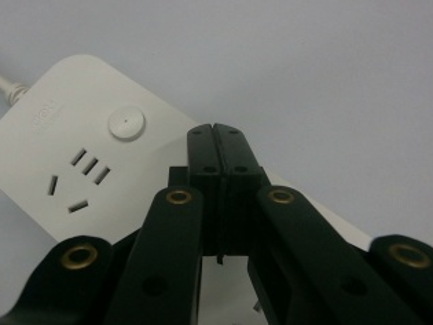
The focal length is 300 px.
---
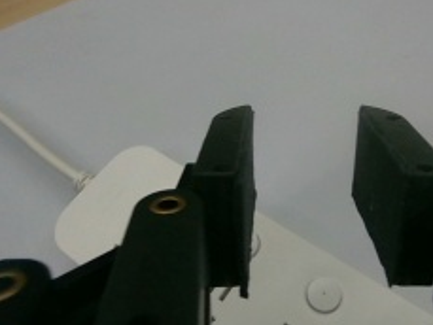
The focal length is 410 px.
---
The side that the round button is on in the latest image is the right.
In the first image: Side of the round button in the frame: left.
